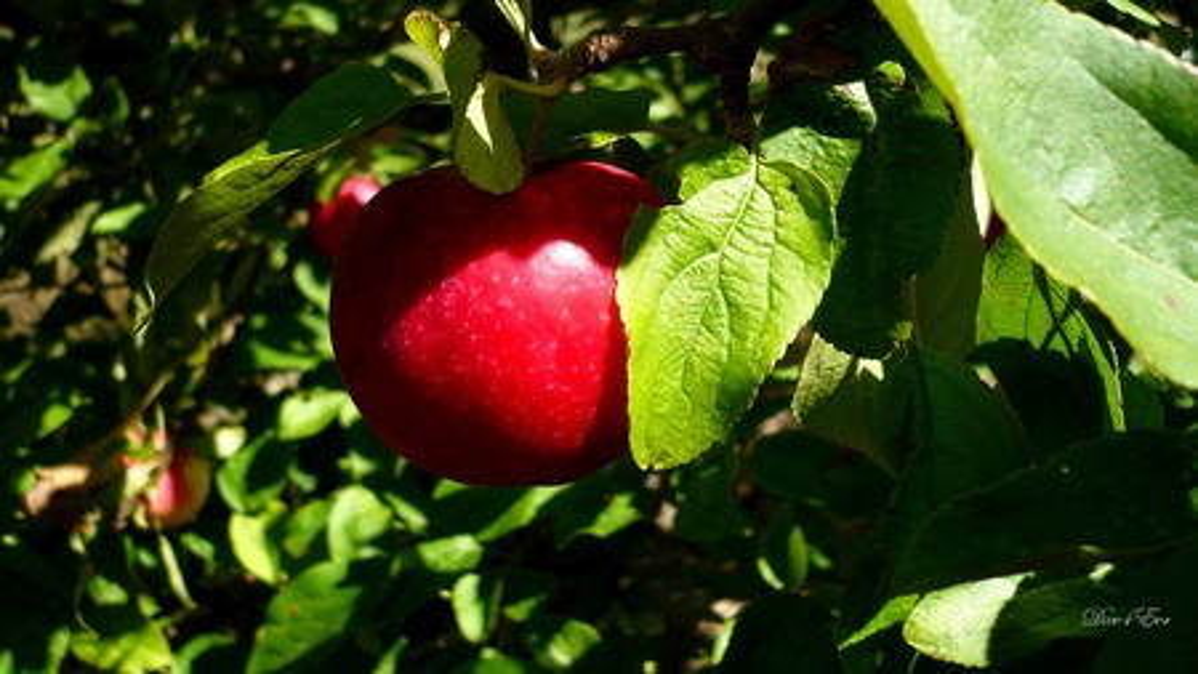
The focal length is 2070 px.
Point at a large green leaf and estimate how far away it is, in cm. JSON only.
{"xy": [717, 297], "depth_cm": 44.9}
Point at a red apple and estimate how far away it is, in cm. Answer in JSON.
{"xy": [491, 323], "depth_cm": 49.5}
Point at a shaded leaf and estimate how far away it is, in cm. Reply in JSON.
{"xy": [890, 214], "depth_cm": 46.3}
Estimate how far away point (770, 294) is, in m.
0.45
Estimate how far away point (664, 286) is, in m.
0.45
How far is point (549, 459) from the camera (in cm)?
51.3
